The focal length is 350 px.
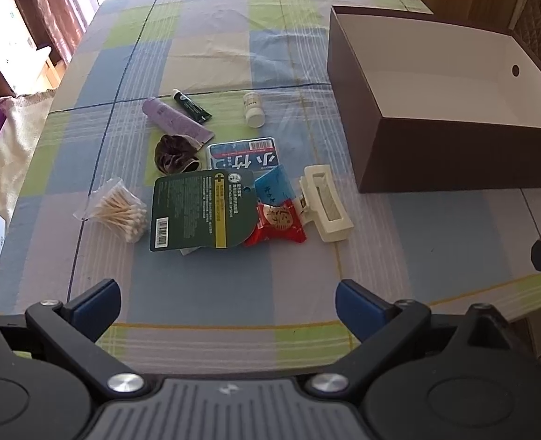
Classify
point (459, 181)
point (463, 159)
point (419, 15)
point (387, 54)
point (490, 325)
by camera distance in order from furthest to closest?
point (387, 54), point (419, 15), point (459, 181), point (463, 159), point (490, 325)

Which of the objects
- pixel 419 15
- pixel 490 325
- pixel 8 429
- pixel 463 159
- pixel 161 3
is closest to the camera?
pixel 8 429

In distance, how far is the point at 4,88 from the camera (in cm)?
92.8

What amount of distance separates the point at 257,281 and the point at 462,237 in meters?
0.248

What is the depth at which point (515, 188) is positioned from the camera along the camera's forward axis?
40.7 cm

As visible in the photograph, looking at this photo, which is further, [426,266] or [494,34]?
[494,34]

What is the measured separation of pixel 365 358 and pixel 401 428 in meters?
0.024

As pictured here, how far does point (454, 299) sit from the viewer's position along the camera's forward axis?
0.336 m

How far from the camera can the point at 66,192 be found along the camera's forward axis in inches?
15.78

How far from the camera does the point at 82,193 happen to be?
40.1 centimetres

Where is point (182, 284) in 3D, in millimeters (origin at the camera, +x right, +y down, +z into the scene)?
(-89, 66, 346)

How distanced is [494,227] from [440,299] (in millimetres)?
133

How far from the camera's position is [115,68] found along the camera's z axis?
0.536 metres

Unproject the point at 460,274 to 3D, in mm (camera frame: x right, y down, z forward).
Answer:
(216, 64, 350)

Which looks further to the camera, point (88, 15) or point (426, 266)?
point (88, 15)

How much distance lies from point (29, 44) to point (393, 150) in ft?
5.119

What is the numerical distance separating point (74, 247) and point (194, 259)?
0.149 m

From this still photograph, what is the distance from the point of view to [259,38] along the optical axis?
57.2 cm

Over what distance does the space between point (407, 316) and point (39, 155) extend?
0.532 metres

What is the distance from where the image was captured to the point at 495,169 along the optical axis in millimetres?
367

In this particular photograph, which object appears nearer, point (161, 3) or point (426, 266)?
point (426, 266)

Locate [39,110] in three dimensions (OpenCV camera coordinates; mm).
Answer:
(-718, -340, 877)

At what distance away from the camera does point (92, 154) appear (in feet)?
1.426
